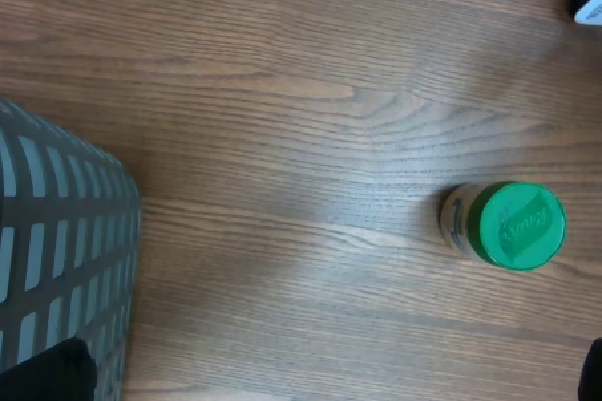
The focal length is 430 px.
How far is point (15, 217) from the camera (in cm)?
14.8
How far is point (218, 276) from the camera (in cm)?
38.3
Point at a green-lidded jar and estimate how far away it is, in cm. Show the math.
Position in the image: (502, 218)
Edge pixels: (502, 182), (502, 267)
Size in pixels = 267 - 182 = 85 px
True size ≈ 6.1 cm
Distance = focal length · true size / size in pixels = 430 · 6.1 / 85 = 30.9 cm
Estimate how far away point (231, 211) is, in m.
0.380
